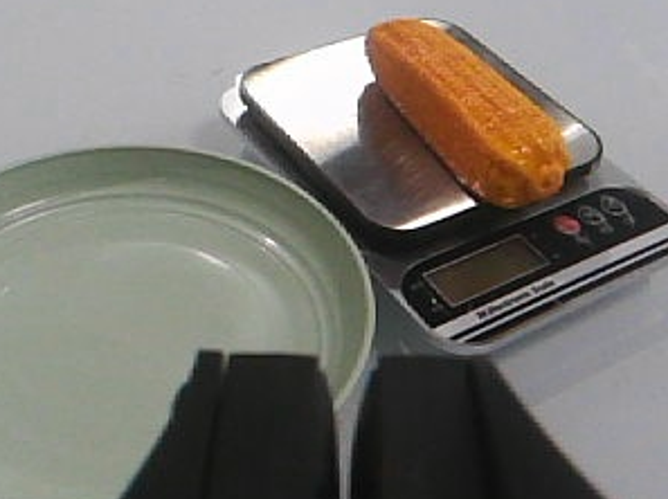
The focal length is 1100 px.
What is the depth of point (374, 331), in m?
0.470
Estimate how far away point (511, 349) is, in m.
0.468
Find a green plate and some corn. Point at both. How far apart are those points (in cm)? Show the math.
Green plate: pixel (34, 324), depth ≈ 44.5 cm
Corn: pixel (489, 133), depth ≈ 46.1 cm
Difference in the image plane ≈ 20.1 cm
Depth difference = 46.1 - 44.5 = 1.6 cm
Straight-line distance = √(difference in the image plane² + depth difference²) = √(20.1² + 1.6²) = 20.2 cm
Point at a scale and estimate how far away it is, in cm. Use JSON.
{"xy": [477, 270], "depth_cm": 46.7}
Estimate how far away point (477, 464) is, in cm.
9.6
